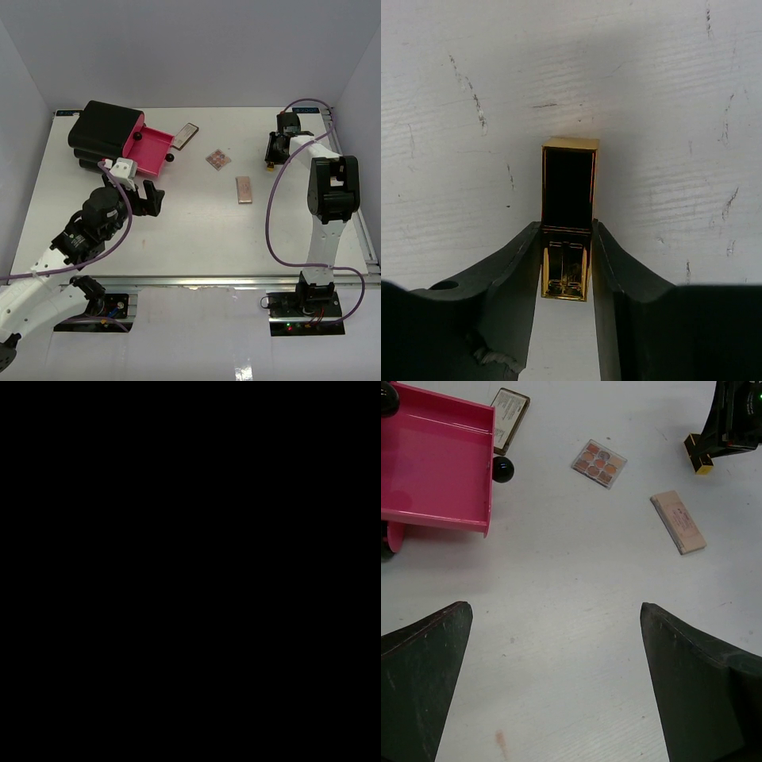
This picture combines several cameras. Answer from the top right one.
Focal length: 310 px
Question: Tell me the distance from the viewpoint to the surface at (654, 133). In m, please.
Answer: 0.140

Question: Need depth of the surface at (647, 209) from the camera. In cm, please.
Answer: 15.2

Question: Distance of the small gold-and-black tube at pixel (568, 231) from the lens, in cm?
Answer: 13.5

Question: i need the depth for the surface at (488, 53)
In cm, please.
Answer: 13.8

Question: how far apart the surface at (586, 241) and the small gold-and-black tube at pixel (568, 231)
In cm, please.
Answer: 0.9

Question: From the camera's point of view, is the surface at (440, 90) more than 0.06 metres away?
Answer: Yep.

